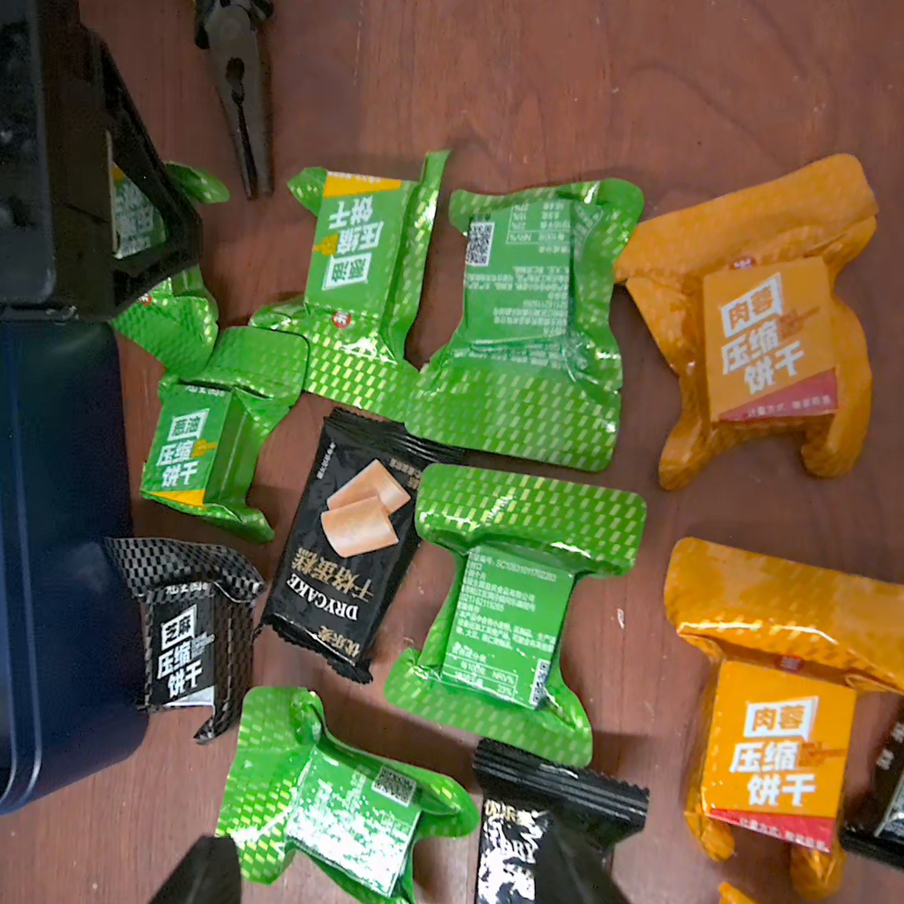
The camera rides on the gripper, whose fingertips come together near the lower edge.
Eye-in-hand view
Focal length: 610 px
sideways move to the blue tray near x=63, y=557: 123 millimetres to the left
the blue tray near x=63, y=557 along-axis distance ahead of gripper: 131 millimetres
